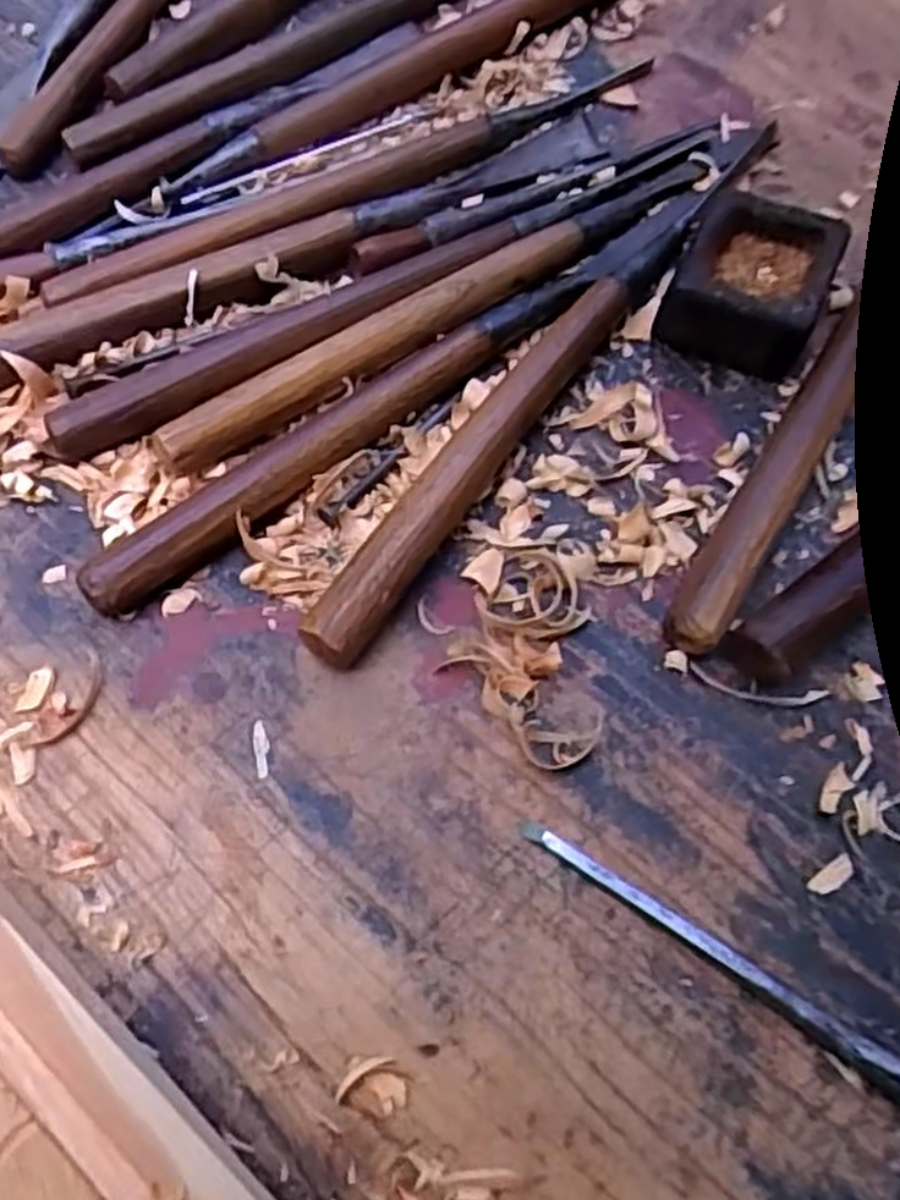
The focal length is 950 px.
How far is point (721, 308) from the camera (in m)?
0.292
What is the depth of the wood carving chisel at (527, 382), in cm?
30.2
